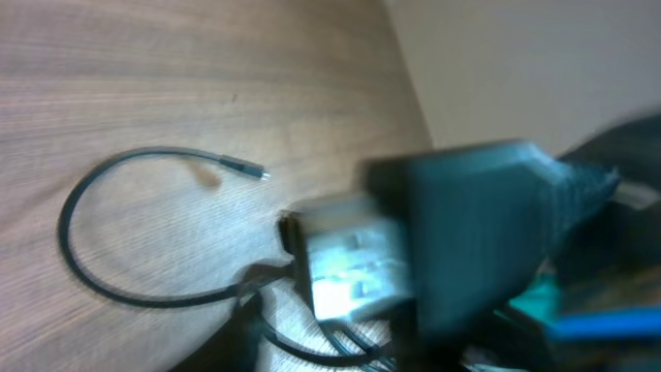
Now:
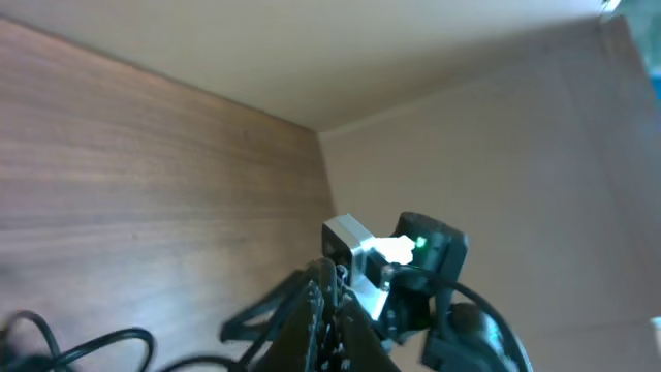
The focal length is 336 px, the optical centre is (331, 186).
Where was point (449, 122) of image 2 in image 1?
out of view
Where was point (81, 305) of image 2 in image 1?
[200, 171]
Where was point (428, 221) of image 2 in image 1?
moved
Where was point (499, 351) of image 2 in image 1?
moved
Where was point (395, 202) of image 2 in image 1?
[486, 66]
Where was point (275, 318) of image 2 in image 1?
moved
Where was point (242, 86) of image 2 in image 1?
out of view
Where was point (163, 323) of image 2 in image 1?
[285, 197]
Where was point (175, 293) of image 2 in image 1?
[288, 165]
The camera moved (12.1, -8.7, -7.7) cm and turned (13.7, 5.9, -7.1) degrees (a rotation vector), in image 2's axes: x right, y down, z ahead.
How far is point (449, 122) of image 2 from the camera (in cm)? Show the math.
Match in image 1: out of view, so can't triangulate
Estimated depth ≈ 88.9 cm
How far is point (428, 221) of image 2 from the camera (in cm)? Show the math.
Match in image 1: it moved, so can't triangulate
Estimated depth ≈ 31.9 cm
